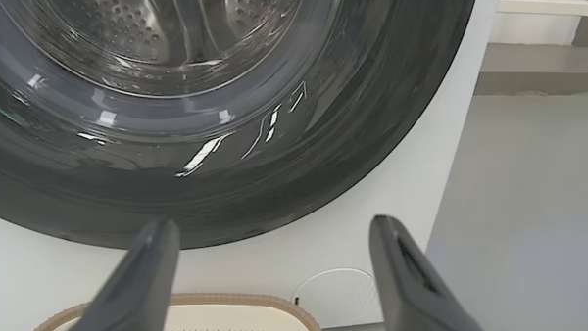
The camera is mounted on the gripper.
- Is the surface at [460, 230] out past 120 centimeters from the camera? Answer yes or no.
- No.
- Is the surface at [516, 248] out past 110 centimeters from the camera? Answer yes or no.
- No.
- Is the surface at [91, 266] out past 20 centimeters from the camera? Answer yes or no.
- Yes.
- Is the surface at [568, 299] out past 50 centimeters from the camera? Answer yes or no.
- Yes.
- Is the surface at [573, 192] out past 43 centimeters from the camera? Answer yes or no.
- Yes.
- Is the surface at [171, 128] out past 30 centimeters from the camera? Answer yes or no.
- Yes.
